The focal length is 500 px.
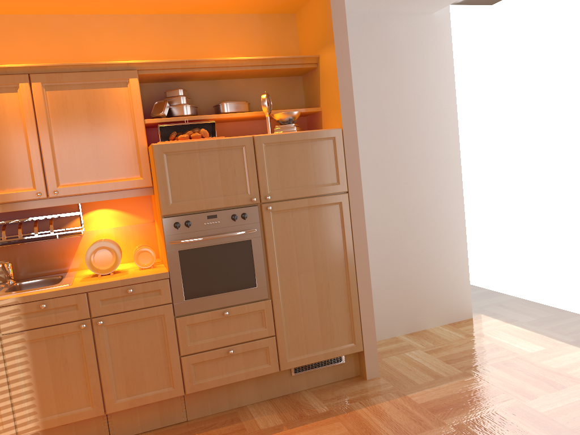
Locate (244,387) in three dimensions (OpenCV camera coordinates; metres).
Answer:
(-0.29, 1.08, 3.21)

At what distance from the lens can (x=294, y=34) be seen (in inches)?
146

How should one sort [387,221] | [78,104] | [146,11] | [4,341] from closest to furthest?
[4,341], [78,104], [146,11], [387,221]

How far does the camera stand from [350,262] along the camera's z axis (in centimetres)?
331

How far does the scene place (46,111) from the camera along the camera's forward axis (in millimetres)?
2902

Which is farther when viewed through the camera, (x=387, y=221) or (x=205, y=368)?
(x=387, y=221)

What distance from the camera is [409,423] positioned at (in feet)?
9.17

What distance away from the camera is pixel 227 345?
3064 mm

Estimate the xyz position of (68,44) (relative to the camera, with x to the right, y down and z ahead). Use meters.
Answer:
(-1.42, -1.11, 3.22)

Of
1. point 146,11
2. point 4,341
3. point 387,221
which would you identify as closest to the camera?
point 4,341

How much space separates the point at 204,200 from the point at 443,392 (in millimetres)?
1882

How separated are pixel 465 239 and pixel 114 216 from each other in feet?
9.40

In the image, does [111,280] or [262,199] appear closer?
[111,280]

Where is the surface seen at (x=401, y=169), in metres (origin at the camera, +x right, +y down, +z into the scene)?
(0.91, -0.39, 4.09)

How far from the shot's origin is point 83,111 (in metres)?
2.97

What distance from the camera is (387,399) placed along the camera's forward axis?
310cm

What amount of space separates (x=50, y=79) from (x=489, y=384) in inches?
127

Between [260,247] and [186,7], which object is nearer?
[260,247]

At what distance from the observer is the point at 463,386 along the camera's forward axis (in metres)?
3.17

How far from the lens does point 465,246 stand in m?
4.34

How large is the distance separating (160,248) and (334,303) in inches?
46.9

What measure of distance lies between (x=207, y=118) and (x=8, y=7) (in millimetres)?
1312

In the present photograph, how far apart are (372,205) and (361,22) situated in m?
1.42
